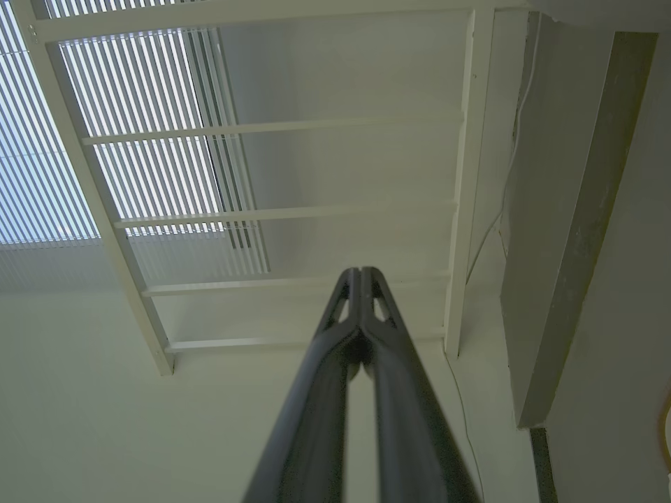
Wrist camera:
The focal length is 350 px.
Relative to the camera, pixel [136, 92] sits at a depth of 772 millimetres.
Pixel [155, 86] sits 767 millimetres from the camera.
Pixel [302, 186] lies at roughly 1020 millimetres from the camera.
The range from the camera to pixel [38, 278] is 1190 millimetres.
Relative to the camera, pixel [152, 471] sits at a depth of 931 millimetres.
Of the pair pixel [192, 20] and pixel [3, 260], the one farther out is pixel [3, 260].
